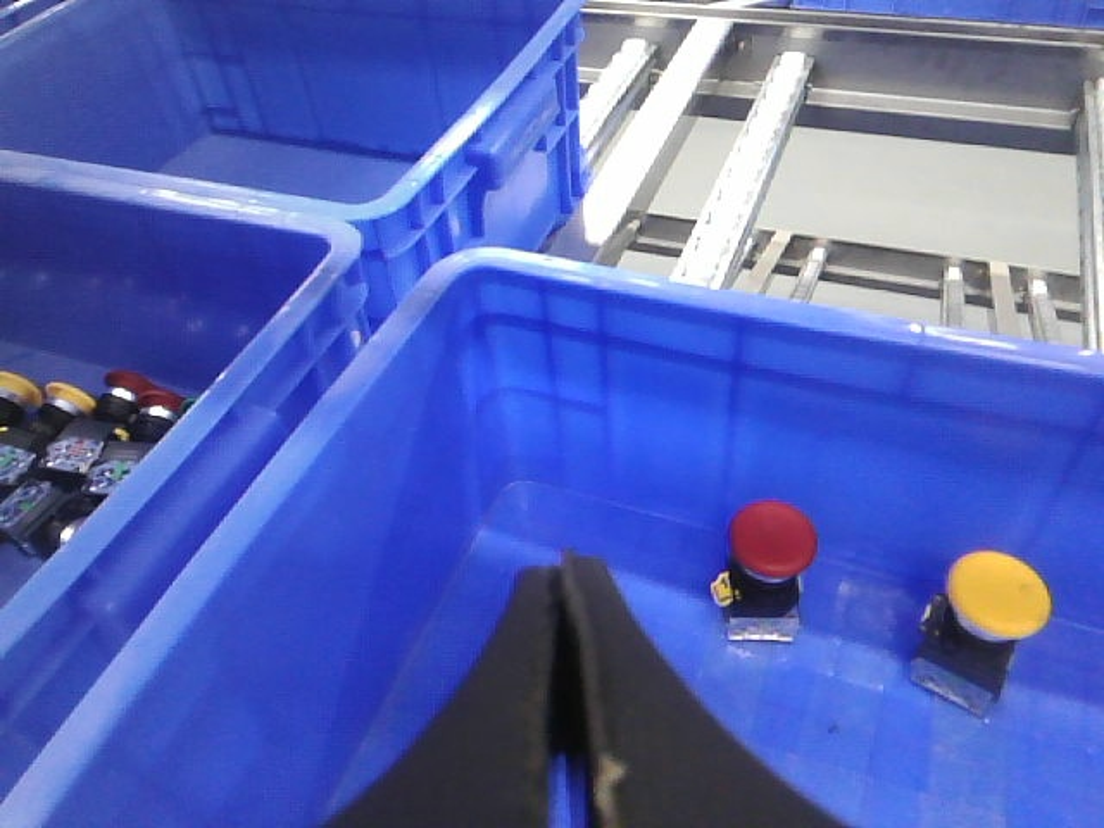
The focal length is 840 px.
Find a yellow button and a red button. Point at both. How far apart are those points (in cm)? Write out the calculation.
Yellow button: pixel (997, 595), depth ≈ 32.9 cm
Red button: pixel (771, 535), depth ≈ 35.9 cm
Offset in the image plane ≈ 8.1 cm
Depth offset = 35.9 - 32.9 = 3.0 cm
Straight-line distance = √(offset in the image plane² + depth offset²) = √(8.1² + 3.0²) = 8.6 cm
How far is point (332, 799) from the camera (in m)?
0.365
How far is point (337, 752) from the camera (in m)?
0.363
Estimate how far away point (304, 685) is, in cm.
32.7
